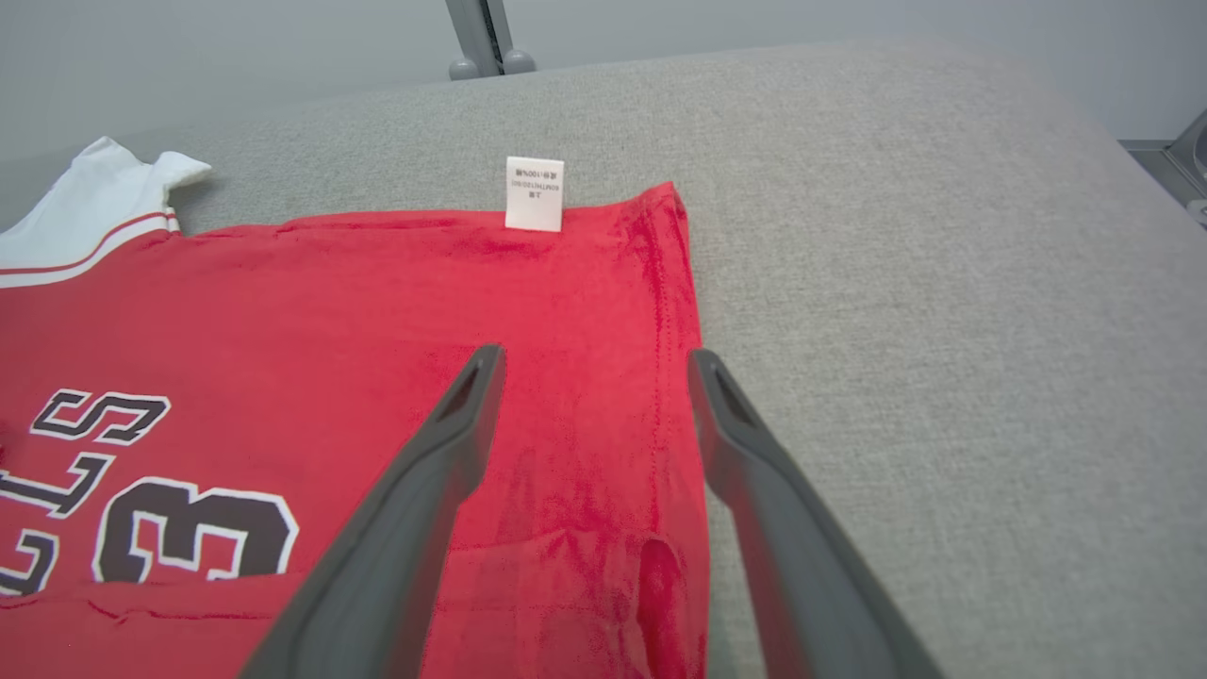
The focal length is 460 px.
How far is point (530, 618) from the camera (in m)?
0.14
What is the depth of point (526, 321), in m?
0.19
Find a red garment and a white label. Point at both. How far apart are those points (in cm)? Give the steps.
Red garment: pixel (232, 366), depth ≈ 19.1 cm
White label: pixel (534, 175), depth ≈ 19.9 cm
Gap in the image plane ≈ 15.1 cm
Depth gap = 19.9 − 19.1 = 0.8 cm
Distance = √(gap in the image plane² + depth gap²) = √(15.1² + 0.8²) = 15.1 cm
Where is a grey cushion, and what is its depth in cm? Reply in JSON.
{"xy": [949, 257], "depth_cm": 19.4}
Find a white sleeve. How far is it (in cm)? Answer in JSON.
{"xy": [102, 206], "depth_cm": 27.7}
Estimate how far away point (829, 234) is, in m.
0.20
